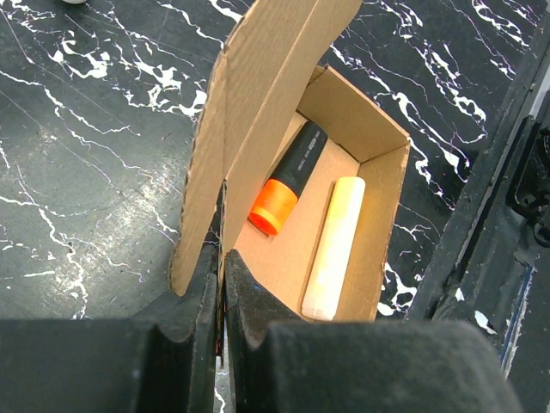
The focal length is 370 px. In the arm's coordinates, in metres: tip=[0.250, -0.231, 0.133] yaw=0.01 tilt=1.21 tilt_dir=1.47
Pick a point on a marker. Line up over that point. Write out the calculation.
Marker: pixel (278, 198)
Where the gripper would land: (172, 286)
Offset right in the picture ≈ 0.065 m
Offset up in the picture ≈ 0.059 m
Picture right, in the arm's axes = (cos(yaw), sin(yaw)) = (cos(0.01), sin(0.01)) = (1.000, 0.010)
Picture up, in the arm's axes = (-sin(yaw), cos(yaw)) = (-0.010, 1.000)
Move = offset right × picture right + offset up × picture up = 0.065 × (1.000, 0.010) + 0.059 × (-0.010, 1.000) = (0.064, 0.060) m
New position = tip + move = (0.250, -0.231) + (0.064, 0.060) = (0.314, -0.171) m
Length of the move = √(0.064² + 0.060²) = 0.088 m
Lined up before the move (within 0.02 m)? 0.088 ≥ 0.02, so no
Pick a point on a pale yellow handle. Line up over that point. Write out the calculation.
Pale yellow handle: pixel (320, 300)
Where the gripper would land: (172, 286)
Offset right in the picture ≈ 0.098 m
Offset up in the picture ≈ -0.009 m
Picture right, in the arm's axes = (cos(yaw), sin(yaw)) = (cos(0.01), sin(0.01)) = (1.000, 0.010)
Picture up, in the arm's axes = (-sin(yaw), cos(yaw)) = (-0.010, 1.000)
Move = offset right × picture right + offset up × picture up = 0.098 × (1.000, 0.010) + (-0.009) × (-0.010, 1.000) = (0.098, -0.008) m
New position = tip + move = (0.250, -0.231) + (0.098, -0.008) = (0.348, -0.239) m
Length of the move = √(0.098² + (-0.008)²) = 0.098 m
Lined up before the move (within 0.02 m)? 0.098 ≥ 0.02, so no
